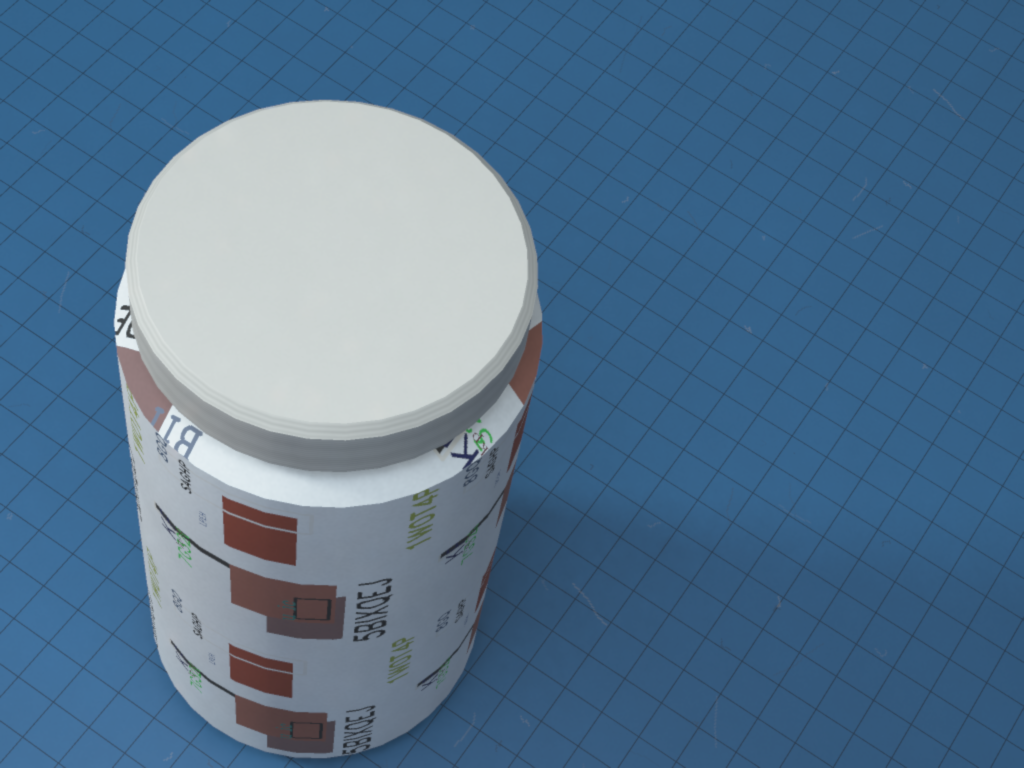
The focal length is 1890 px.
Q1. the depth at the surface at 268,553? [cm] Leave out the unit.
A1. 33.8

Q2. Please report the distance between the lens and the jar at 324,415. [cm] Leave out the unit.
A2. 30.6

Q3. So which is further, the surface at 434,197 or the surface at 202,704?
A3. surface at 202,704

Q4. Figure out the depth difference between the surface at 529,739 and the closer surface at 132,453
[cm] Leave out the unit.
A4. 8.4

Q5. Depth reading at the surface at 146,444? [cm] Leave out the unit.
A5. 33.5

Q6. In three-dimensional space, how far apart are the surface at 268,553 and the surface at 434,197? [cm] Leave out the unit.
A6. 7.0

